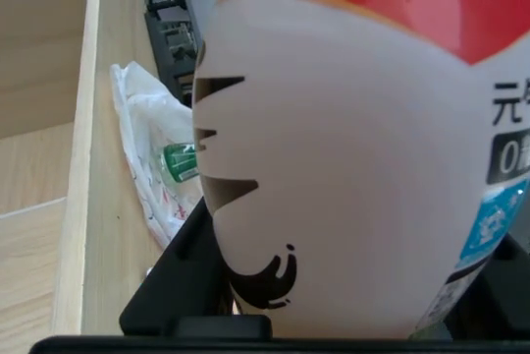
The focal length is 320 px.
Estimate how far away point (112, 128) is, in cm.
40.5
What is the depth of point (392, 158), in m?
0.055
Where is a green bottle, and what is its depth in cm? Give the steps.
Position in the image: (178, 153)
Opposite edges: (176, 143), (182, 181)
Size in pixels = sqrt((182 - 176)^2 + (181 - 143)^2) = 38 px
Actual size ≈ 6.6 cm
Distance from the camera = focal length * actual size / size in pixels = 320 * 6.6 / 38 = 55.6 cm
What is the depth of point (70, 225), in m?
0.278
